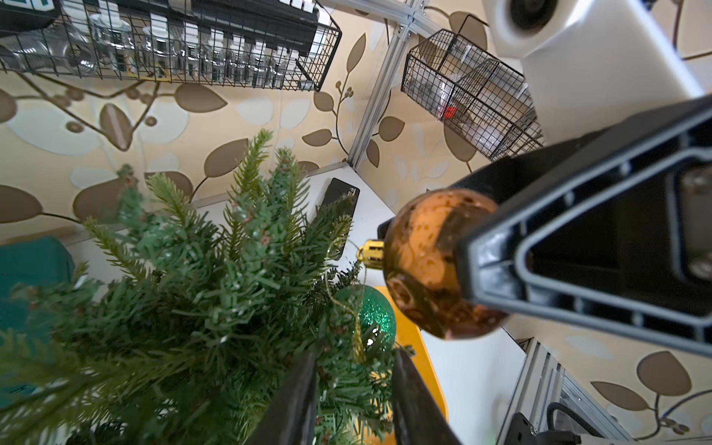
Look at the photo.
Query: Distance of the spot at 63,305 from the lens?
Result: 0.100 m
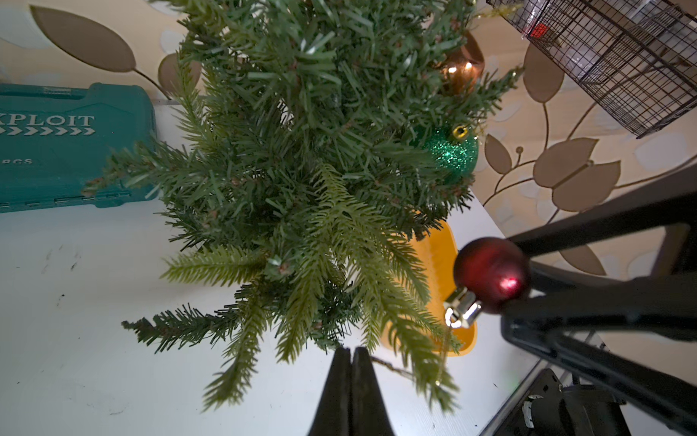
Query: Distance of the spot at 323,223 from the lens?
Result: 0.143 m
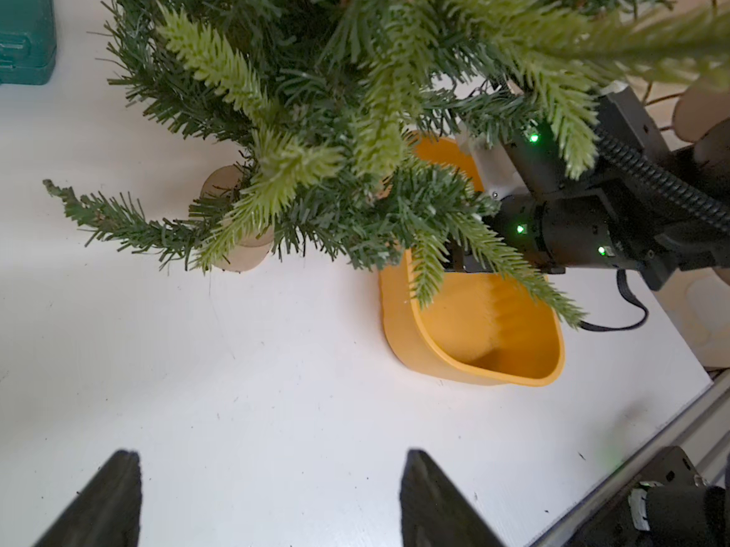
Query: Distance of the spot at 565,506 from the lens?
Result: 0.453 m
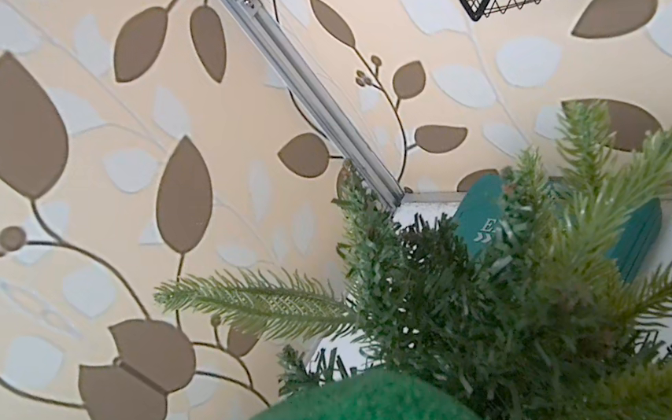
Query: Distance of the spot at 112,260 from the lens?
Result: 0.694 m
